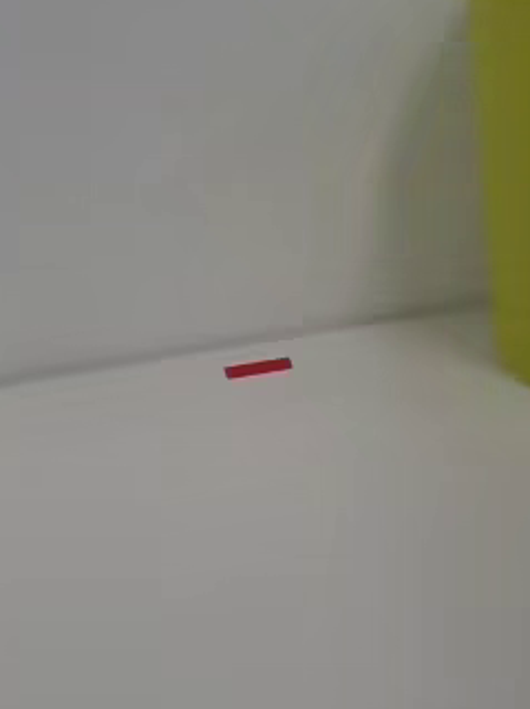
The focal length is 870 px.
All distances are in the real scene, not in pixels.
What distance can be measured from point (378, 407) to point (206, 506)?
13.7 cm

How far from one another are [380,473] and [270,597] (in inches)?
4.42

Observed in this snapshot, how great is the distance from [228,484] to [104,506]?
6.8 centimetres

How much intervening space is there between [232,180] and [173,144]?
0.044m

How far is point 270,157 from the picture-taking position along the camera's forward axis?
1.909 feet

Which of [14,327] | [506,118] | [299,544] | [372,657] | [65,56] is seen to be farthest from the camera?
[14,327]

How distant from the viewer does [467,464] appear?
464 millimetres

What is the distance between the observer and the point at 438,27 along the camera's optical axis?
56.0cm

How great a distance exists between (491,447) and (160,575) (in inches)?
7.78

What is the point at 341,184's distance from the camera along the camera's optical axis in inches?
23.52

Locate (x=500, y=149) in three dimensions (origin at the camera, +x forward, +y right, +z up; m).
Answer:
(0.490, 0.128, 0.110)

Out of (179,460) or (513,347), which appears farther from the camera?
(513,347)

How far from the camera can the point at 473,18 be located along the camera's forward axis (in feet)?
1.584

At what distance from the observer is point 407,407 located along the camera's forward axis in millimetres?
528

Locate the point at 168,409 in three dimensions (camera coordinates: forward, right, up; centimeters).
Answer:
(55.9, -6.2, -3.6)

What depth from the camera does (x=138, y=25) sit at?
0.537 m

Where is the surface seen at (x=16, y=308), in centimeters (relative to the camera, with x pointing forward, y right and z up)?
(60.3, -17.0, 3.0)

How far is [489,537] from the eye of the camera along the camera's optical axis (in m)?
0.403

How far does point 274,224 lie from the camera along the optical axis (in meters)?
0.603

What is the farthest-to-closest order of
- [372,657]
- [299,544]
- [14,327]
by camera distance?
1. [14,327]
2. [299,544]
3. [372,657]

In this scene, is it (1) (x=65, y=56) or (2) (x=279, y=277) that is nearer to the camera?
(1) (x=65, y=56)

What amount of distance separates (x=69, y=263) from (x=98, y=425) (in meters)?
0.117

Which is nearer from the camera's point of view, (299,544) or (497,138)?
(299,544)
